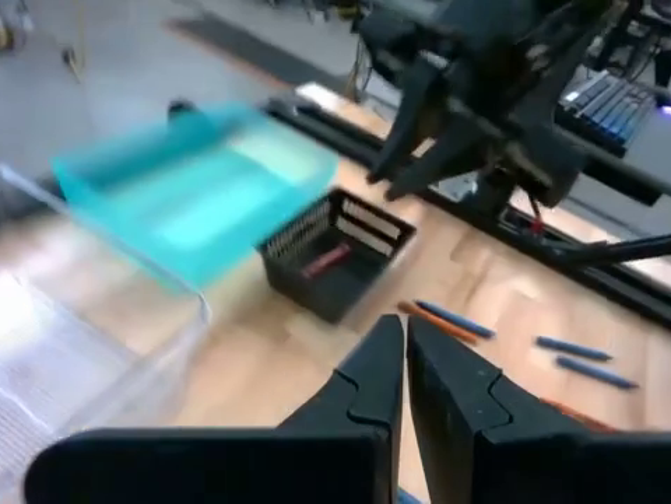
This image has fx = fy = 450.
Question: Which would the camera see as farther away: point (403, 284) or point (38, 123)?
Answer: point (38, 123)

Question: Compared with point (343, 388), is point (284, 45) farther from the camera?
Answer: Yep

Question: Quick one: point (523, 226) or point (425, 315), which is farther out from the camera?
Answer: point (523, 226)

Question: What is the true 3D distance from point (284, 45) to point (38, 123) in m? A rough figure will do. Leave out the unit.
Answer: 1.90

